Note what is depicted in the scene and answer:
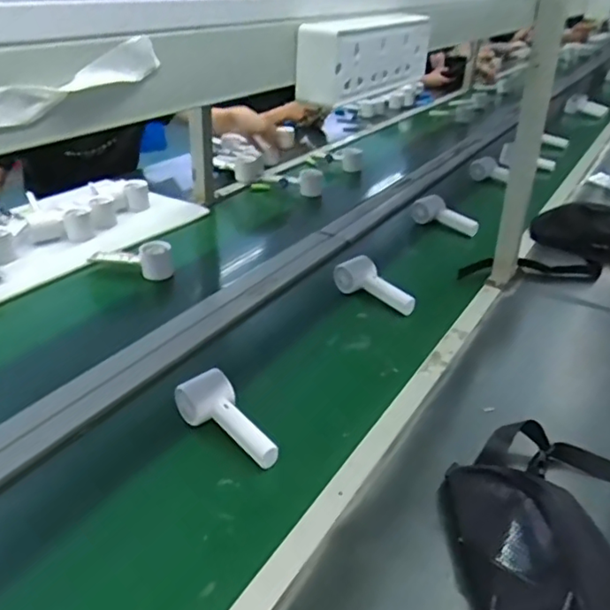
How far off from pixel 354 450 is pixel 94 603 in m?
0.326

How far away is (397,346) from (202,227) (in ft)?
2.306

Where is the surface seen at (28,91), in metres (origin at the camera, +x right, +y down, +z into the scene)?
(-0.113, -0.087, 0.241)

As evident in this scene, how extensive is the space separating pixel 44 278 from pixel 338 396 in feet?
1.964

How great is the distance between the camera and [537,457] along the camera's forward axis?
2.285 ft

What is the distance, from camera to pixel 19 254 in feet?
3.672

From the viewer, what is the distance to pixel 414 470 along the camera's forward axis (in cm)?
68.8

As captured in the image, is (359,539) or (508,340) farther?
(508,340)

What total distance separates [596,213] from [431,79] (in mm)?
1281

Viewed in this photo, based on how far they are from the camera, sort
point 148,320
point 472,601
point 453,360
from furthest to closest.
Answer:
point 148,320, point 453,360, point 472,601

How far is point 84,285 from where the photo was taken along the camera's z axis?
3.579 feet

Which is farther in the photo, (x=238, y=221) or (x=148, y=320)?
(x=238, y=221)

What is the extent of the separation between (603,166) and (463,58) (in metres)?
0.895

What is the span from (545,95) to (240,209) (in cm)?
90.1

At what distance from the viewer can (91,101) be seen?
10.48 inches

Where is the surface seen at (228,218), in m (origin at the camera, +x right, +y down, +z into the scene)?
(-0.208, -0.235, 1.603)

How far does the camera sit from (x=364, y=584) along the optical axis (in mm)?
542

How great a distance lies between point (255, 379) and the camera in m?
0.862

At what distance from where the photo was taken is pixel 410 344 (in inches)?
38.27

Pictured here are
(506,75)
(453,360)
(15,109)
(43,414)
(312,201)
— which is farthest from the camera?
(506,75)

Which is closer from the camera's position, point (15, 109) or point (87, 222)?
point (15, 109)

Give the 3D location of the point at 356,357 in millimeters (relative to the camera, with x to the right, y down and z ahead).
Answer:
(77, 78, 872)

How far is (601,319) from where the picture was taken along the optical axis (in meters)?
1.021
